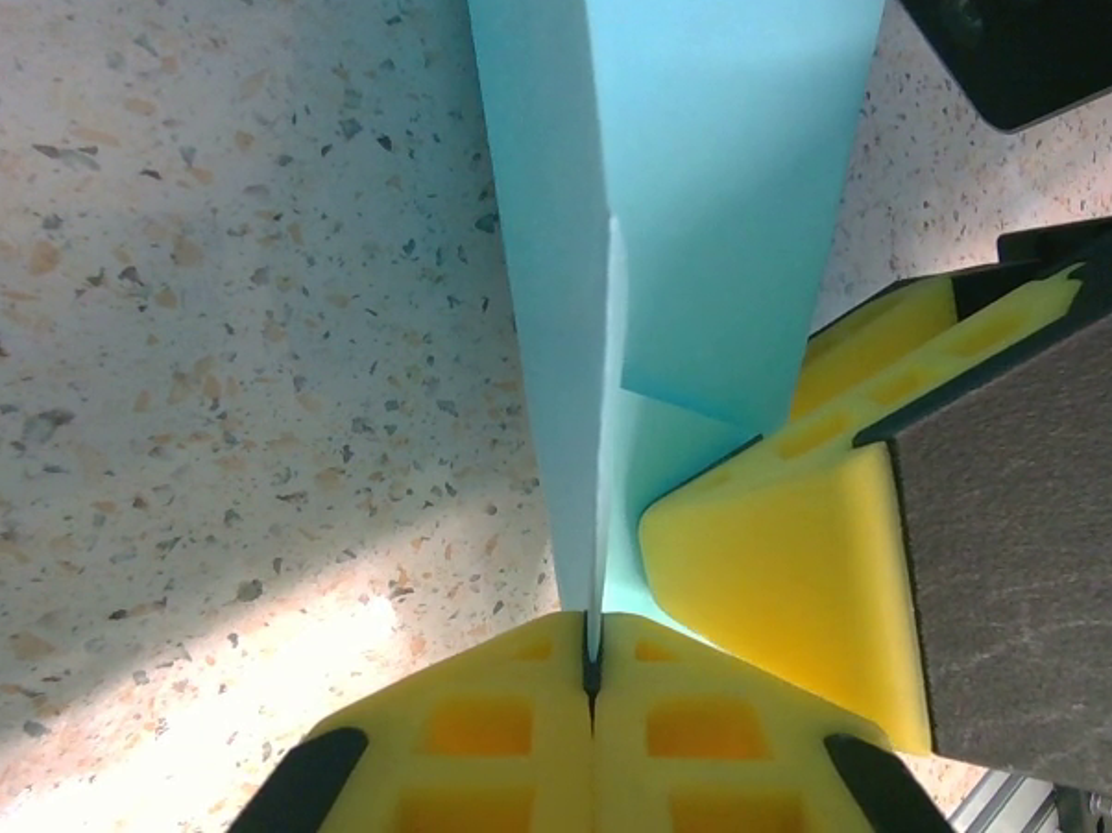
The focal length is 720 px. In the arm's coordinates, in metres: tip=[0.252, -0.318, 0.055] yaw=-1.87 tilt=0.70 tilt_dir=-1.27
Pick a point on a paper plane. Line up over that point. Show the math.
Paper plane: pixel (695, 169)
Spot straight below the gripper: (457, 558)
Offset right in the picture ≈ 0.014 m
Offset up in the picture ≈ 0.062 m
Picture right, in the arm's axes = (cos(yaw), sin(yaw)) = (cos(-1.87), sin(-1.87)) = (-0.295, -0.956)
Picture up, in the arm's axes = (-sin(yaw), cos(yaw)) = (0.956, -0.295)
Move = offset right × picture right + offset up × picture up = 0.014 × (-0.295, -0.956) + 0.062 × (0.956, -0.295) = (0.055, -0.032) m
Target = tip + move = (0.252, -0.318) + (0.055, -0.032) = (0.307, -0.350) m
Length of the move = √(0.055² + (-0.032)²) = 0.064 m
Lined up to begin with (within 0.02 m)? 0.064 ≥ 0.02, so no
